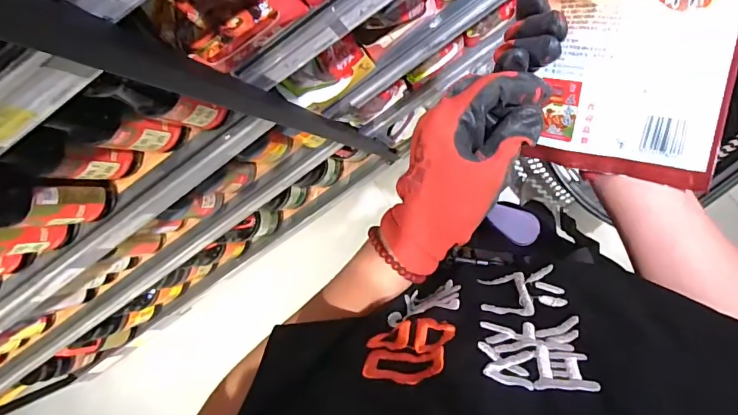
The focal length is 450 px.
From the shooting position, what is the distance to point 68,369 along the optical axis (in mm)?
1252

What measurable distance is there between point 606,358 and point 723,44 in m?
0.207

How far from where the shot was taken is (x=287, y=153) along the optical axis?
91.1 centimetres

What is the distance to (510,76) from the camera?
284mm

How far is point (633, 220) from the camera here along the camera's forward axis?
297 mm

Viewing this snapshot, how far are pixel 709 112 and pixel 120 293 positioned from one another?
106.0cm

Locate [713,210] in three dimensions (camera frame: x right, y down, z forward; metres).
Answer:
(0.914, 0.009, 1.116)

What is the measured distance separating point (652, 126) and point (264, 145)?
661 millimetres

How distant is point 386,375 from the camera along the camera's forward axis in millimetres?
234

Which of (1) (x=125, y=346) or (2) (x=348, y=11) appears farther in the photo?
(1) (x=125, y=346)

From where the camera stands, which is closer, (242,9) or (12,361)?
(242,9)

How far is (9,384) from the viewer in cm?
103.8

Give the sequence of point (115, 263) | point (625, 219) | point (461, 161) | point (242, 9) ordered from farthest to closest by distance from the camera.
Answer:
point (115, 263) → point (242, 9) → point (625, 219) → point (461, 161)

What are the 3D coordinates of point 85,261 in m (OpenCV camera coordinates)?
(-0.391, 0.073, 0.688)

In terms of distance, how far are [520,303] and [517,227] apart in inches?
5.99

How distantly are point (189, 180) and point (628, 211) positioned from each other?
54.3 cm

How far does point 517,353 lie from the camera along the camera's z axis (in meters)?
0.231

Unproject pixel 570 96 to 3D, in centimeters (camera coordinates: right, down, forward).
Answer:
(14.1, -7.7, 29.8)

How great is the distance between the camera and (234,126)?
0.614 metres

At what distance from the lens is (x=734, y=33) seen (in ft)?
0.825

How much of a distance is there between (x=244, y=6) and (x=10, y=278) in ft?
1.666

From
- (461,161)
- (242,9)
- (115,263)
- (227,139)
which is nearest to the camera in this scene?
(461,161)
